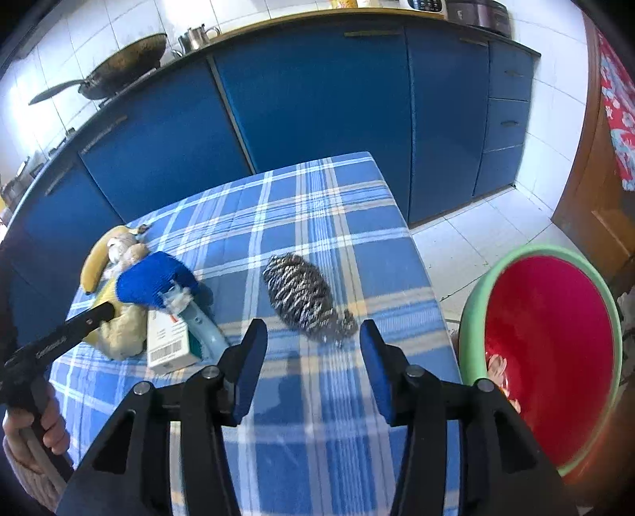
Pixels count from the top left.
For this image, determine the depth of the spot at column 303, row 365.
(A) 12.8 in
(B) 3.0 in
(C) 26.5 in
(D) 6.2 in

D

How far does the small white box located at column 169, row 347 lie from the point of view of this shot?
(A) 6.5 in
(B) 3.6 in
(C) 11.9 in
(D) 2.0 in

A

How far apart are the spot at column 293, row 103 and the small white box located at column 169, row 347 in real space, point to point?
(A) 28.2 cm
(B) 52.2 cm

B

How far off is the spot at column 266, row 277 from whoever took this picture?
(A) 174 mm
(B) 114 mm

A

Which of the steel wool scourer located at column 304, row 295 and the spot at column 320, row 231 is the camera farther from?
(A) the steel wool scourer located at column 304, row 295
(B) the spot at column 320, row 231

B

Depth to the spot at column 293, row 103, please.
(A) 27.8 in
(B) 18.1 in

B

